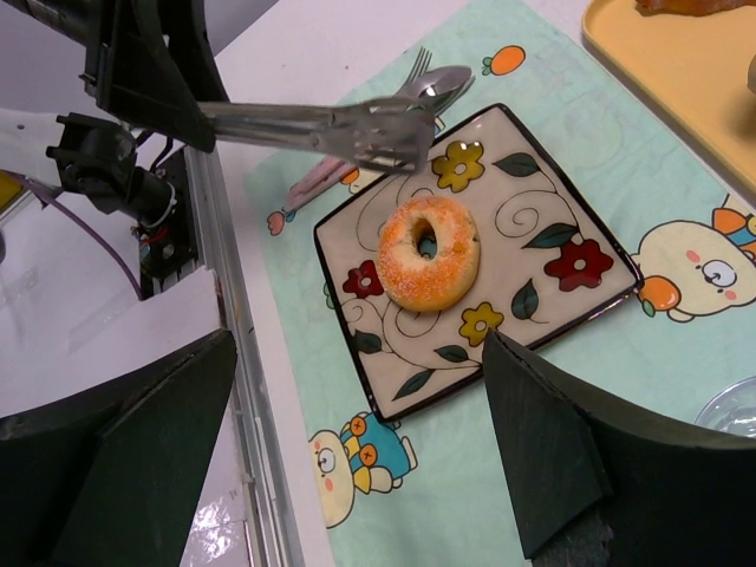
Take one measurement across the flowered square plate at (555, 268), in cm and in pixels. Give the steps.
Physical size ≈ 21.3 cm
Opposite edges: (344, 332), (576, 190)
Size in pixels = √((576 − 344)² + (332 − 190)²) = 272 px
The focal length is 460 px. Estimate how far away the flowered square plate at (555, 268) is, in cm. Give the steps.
Distance from the camera = focal length × physical size ÷ size in pixels = 460 × 21.3 ÷ 272 = 36.0 cm
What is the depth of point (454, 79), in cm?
45.7
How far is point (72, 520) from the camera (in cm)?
6.7
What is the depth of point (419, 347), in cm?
36.1
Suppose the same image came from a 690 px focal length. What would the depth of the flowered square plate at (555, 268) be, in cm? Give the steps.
Distance from the camera = focal length × physical size ÷ size in pixels = 690 × 21.3 ÷ 272 = 54.0 cm
